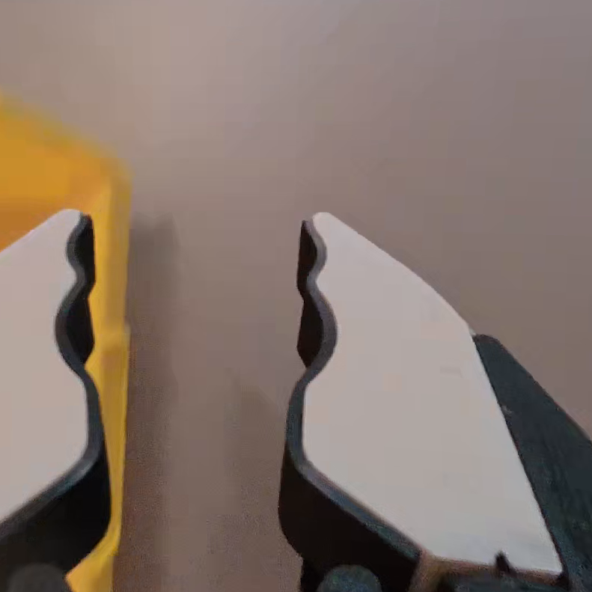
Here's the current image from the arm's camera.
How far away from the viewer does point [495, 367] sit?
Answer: Around 0.093 metres.
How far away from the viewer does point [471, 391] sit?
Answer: Around 0.089 metres.
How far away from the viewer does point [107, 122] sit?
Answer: Around 0.248 metres.
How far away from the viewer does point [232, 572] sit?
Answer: Around 0.243 metres.
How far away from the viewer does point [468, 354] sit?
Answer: Around 0.095 metres.
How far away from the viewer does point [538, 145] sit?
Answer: Around 0.245 metres.
